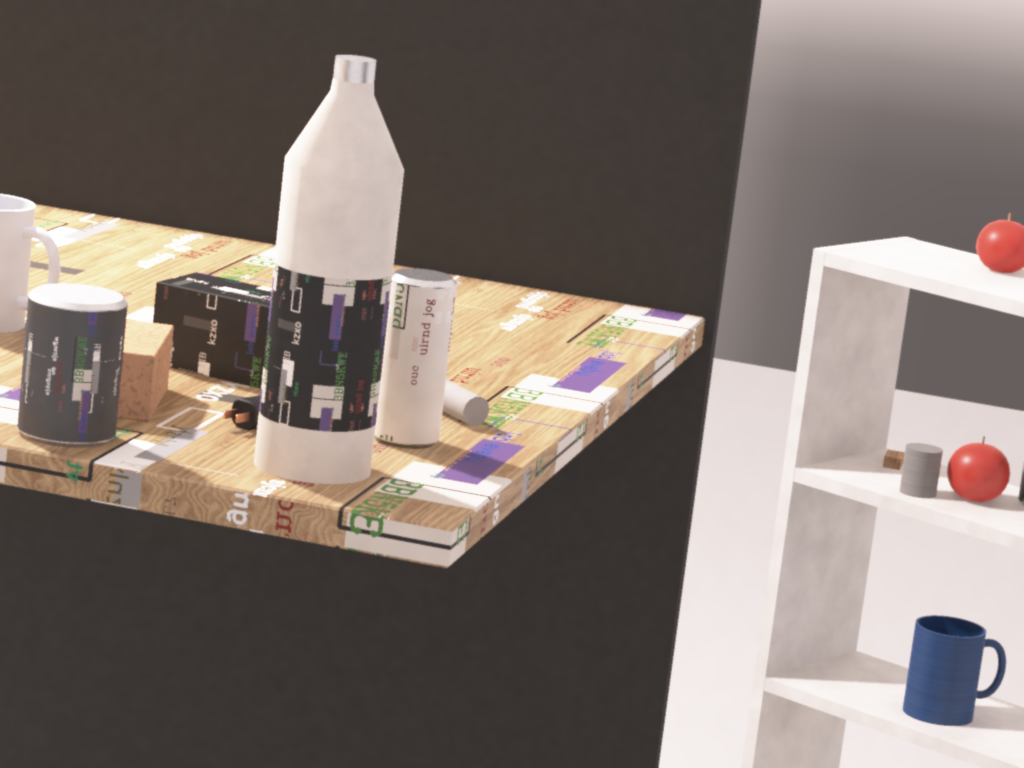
Measured in 3D, the distance from the mug seen at (19, 259) to pixel (42, 374) is 0.4 m.
When the bottle seen at (331, 288) and the mug seen at (19, 259) are compared by distance to the camera, the closer is the bottle.
The distance from the camera to the can seen at (72, 365) is 2.5 m.
Pixel (81, 533) sits 3.4 m from the camera.
Judging by eye, pixel (397, 489) is 2.5 m from the camera.
In this image, the depth of pixel (294, 310) is roughly 2.4 m.
